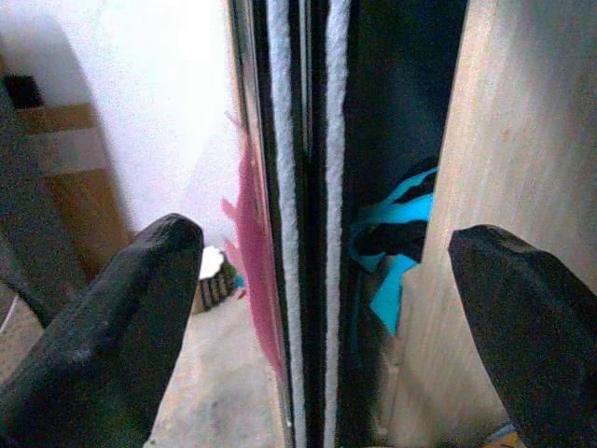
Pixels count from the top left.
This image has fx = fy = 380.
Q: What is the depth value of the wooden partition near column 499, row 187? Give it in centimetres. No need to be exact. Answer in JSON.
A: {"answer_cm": 31}
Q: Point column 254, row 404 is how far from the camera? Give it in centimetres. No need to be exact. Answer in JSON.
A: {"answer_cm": 83}
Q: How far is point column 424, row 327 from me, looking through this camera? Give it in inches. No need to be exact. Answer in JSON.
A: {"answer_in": 15}
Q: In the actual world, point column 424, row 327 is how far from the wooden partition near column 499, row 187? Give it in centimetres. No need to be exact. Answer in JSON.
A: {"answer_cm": 16}
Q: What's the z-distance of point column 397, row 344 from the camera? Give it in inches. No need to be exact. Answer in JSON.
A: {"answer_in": 17}
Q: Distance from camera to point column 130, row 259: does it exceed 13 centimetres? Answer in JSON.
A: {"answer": false}
